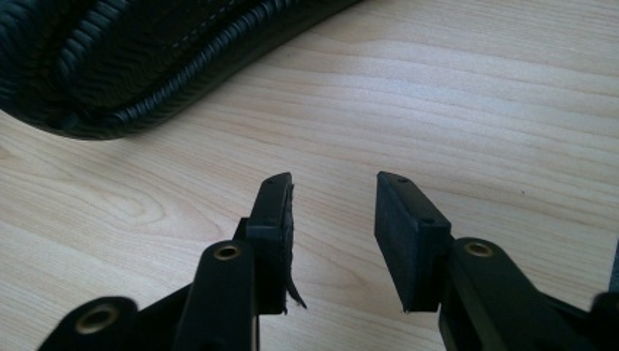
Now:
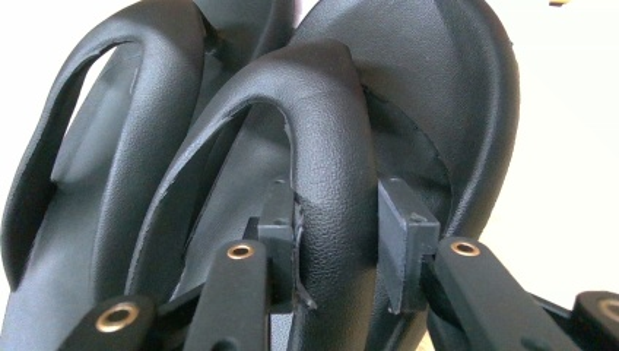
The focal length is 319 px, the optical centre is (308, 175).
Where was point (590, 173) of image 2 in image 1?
out of view
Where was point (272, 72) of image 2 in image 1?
out of view
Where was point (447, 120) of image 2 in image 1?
out of view
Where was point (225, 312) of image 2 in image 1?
on the gripper
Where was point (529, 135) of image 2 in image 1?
out of view
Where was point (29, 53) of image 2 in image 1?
out of view
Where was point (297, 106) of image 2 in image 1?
out of view
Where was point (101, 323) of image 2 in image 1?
on the gripper
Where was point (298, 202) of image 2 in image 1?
moved
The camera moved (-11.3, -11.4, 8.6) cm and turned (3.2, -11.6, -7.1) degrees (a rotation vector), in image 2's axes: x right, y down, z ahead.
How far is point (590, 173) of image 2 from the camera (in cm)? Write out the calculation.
Match in image 1: out of view, so can't triangulate
Estimated depth ≈ 12.5 cm
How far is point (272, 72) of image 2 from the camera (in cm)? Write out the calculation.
Match in image 1: out of view, so can't triangulate
Estimated depth ≈ 9.8 cm
